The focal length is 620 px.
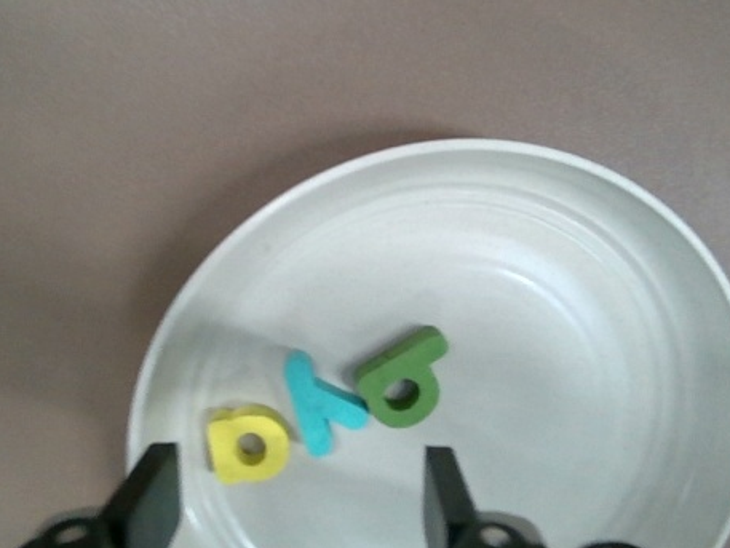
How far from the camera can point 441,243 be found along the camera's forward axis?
0.197 m

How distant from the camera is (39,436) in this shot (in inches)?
8.00

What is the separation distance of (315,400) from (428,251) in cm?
6.0

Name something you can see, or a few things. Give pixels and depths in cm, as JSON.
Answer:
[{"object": "beige plate", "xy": [598, 347], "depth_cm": 21.1}]

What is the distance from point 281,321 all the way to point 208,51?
0.085 metres

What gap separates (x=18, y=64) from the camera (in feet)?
0.570

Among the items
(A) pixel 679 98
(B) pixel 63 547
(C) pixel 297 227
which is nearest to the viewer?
(B) pixel 63 547

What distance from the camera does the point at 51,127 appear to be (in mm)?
179

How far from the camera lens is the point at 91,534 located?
0.113m

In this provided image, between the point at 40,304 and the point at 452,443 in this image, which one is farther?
the point at 452,443

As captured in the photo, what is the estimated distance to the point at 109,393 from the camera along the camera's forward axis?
0.202m

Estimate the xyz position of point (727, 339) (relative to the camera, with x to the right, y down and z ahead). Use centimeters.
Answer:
(11.4, 2.1, 19.8)

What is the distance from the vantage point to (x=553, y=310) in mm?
207

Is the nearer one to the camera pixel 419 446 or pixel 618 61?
pixel 618 61

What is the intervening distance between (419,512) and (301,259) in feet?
0.338

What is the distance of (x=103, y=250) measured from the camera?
7.49 inches

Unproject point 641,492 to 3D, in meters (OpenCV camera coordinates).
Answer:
(0.097, 0.077, 0.223)

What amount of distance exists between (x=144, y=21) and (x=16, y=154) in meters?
0.055
